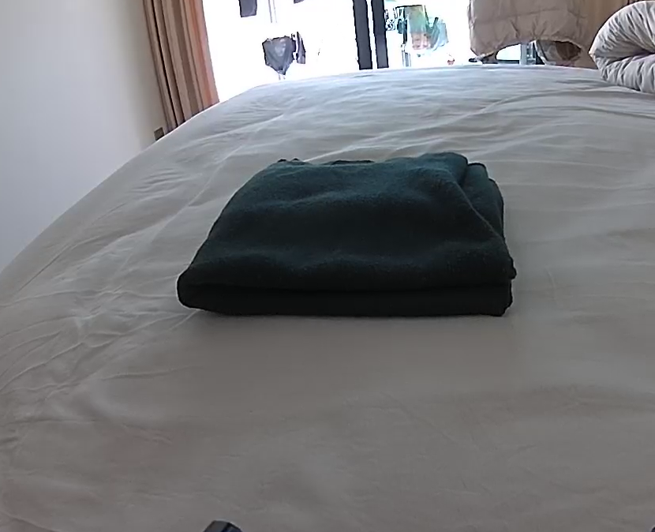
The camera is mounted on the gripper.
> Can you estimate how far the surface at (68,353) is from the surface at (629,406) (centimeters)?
44.2 cm.
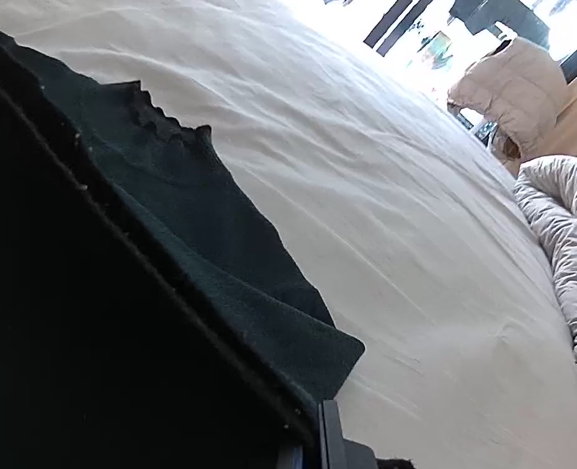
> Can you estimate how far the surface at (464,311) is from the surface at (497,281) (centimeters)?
16.9 cm.
